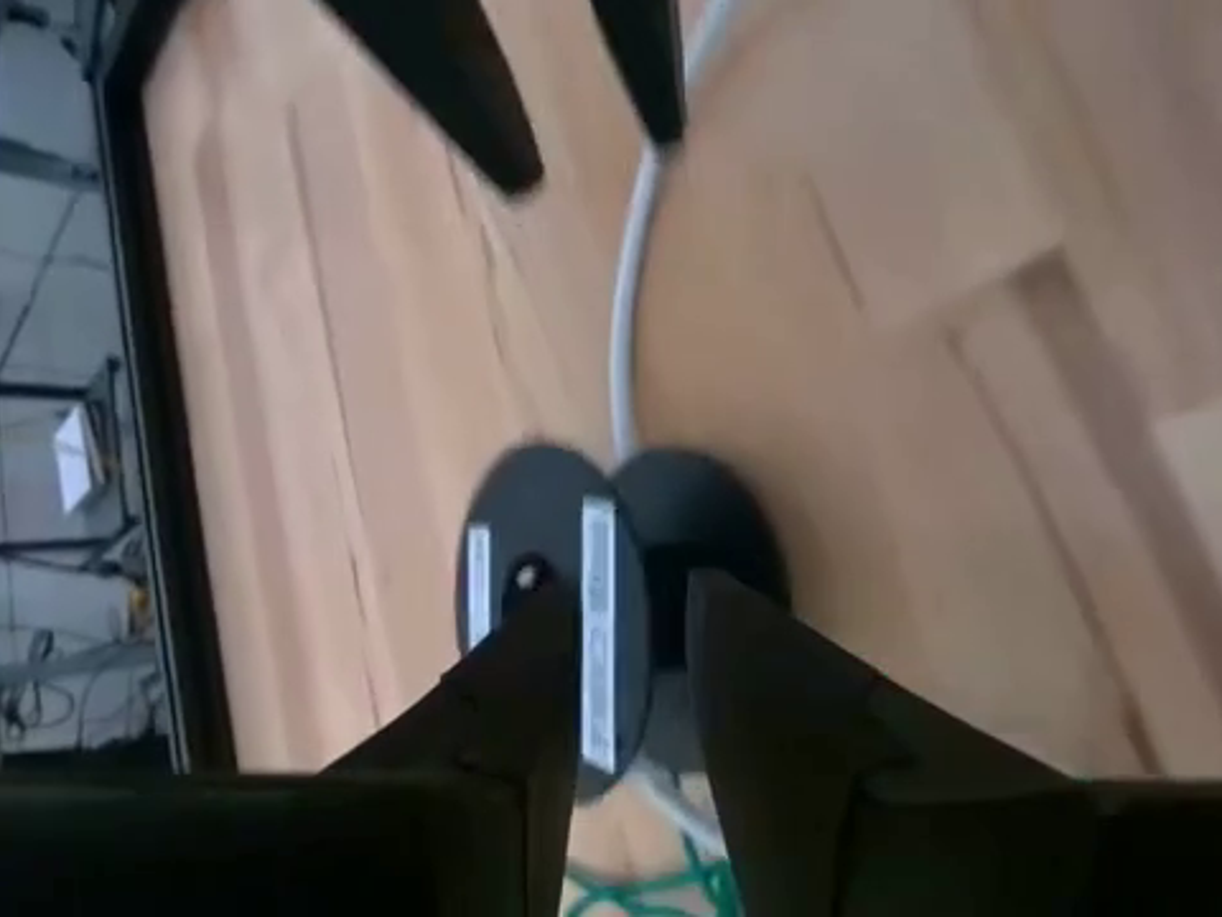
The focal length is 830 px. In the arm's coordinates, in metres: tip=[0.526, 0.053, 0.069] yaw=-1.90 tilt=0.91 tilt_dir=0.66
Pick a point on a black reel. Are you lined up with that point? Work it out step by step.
Black reel: pixel (609, 536)
Where the gripper would land if it went straight down: (874, 591)
Error right in the image ≈ -0.021 m
Error up in the image ≈ 0.010 m
Image right, in the arm's axes = (cos(yaw), sin(yaw)) = (cos(-1.90), sin(-1.90)) = (-0.323, -0.946)
Image up, in the arm's axes = (-sin(yaw), cos(yaw)) = (0.946, -0.323)
Move = error right * image right + error up * image up = -0.021 * (-0.323, -0.946) + 0.010 * (0.946, -0.323) = (0.016, 0.017) m
Target = tip + move = (0.526, 0.053) + (0.016, 0.017) = (0.542, 0.070) m
Distance to move = sqrt(0.016^2 + 0.017^2) = 0.023 m
Lined up (within 0.02 m)? 0.023 >= 0.02, so no
